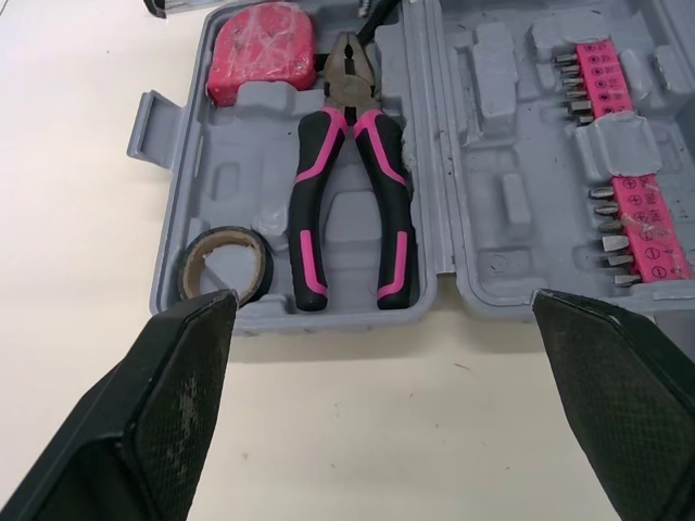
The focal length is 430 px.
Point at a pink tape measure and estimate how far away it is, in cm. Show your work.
Position in the image: (262, 48)
Edges: (211, 62), (313, 40)
Size in the image = √((313 − 211)² + (62 − 40)²) = 104 px
Physical size ≈ 5.8 cm
Depth = focal length × physical size / size in the image = 430 × 5.8 / 104 = 24.0 cm
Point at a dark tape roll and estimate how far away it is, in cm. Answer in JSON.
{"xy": [226, 266], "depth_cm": 19.1}
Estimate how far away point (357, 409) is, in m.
0.17
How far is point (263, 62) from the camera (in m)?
0.23
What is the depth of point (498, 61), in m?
0.20
